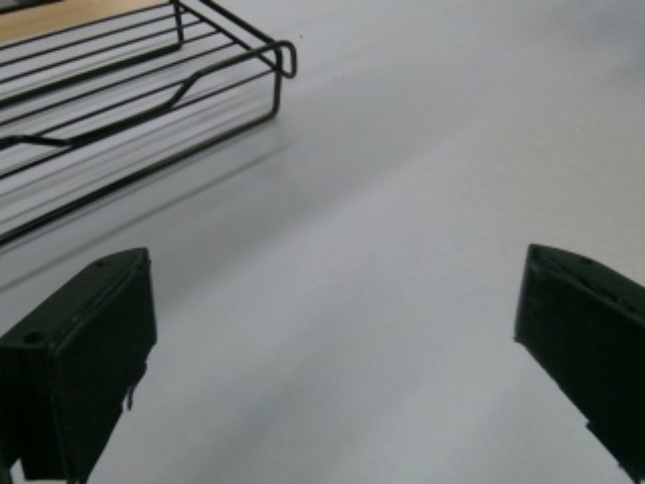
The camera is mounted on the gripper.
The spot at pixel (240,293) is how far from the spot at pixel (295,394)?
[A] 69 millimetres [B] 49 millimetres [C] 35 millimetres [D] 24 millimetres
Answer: B
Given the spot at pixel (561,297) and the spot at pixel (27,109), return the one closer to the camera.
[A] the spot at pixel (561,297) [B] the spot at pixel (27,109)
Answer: A
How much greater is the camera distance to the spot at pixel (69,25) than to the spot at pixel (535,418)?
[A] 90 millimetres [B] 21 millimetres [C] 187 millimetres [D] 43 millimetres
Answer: C
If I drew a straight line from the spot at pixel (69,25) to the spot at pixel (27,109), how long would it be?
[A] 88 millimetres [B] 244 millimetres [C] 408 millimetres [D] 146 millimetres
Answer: D
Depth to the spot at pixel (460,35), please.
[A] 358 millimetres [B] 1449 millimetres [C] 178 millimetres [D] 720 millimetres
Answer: A
